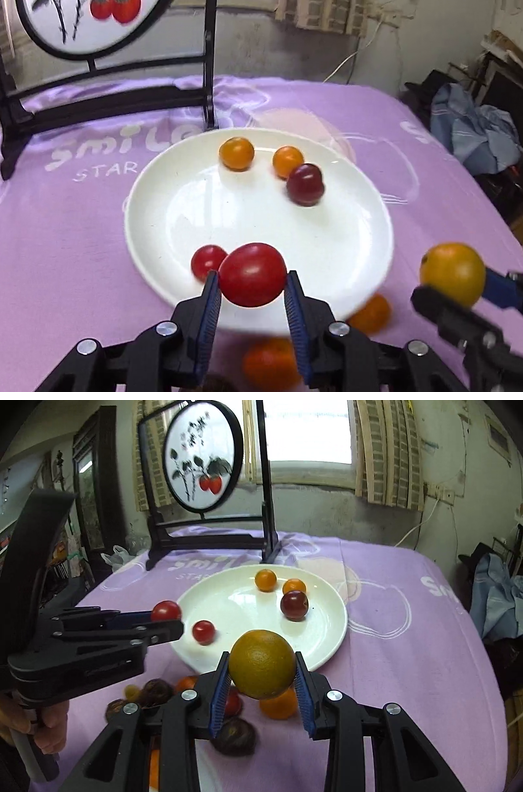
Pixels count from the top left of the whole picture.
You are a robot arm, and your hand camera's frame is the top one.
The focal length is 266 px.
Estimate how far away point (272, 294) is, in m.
0.11
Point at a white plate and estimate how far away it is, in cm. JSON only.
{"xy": [178, 206], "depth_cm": 26.7}
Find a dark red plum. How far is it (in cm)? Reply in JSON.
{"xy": [305, 185], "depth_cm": 26.6}
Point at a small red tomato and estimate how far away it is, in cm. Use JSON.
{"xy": [207, 260], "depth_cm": 19.7}
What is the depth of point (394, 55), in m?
0.94
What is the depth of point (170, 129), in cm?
36.0
